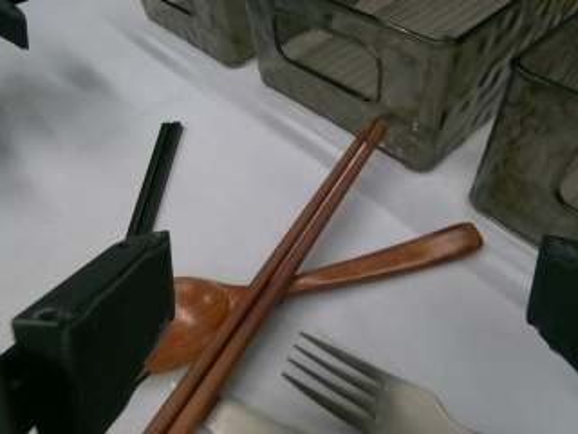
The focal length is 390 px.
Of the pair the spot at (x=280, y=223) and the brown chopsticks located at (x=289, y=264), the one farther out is the spot at (x=280, y=223).
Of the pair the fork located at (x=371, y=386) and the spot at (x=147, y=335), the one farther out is the fork located at (x=371, y=386).
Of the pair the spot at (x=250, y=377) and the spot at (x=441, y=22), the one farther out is the spot at (x=441, y=22).
